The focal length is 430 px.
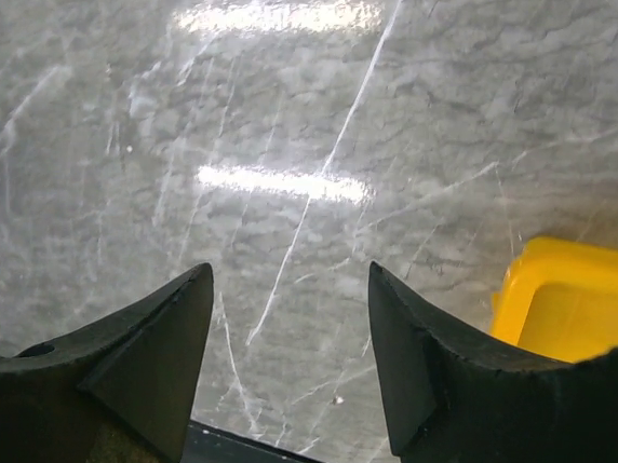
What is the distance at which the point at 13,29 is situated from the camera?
0.996 feet

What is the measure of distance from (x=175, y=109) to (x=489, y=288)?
0.759ft

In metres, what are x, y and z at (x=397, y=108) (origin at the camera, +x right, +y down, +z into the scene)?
(0.049, -0.068, 0.235)

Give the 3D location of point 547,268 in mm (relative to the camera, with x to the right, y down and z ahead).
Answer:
(100, 15, 179)

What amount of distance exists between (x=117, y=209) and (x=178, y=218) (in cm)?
5.9

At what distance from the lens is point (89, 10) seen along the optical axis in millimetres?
277

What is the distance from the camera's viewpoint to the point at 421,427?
0.080 m

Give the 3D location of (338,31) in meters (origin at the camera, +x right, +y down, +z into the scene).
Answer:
(0.016, -0.110, 0.230)

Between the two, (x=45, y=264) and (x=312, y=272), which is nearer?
(x=312, y=272)

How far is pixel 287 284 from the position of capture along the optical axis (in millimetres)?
304

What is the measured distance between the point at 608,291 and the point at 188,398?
6.54 inches

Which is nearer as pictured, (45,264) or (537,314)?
(537,314)

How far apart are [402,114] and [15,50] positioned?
291mm

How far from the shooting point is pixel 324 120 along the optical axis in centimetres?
25.1

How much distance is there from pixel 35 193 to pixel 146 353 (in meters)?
0.343

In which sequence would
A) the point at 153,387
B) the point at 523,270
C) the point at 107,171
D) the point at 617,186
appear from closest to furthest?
1. the point at 153,387
2. the point at 523,270
3. the point at 617,186
4. the point at 107,171

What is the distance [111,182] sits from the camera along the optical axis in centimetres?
32.5

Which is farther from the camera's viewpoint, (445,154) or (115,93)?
(115,93)

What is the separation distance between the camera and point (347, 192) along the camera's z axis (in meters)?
0.263

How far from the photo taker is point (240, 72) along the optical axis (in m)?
0.258

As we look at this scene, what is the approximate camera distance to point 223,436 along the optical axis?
0.392 metres

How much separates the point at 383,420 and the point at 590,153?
0.227 metres

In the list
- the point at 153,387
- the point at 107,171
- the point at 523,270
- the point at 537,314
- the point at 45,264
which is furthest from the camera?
the point at 45,264
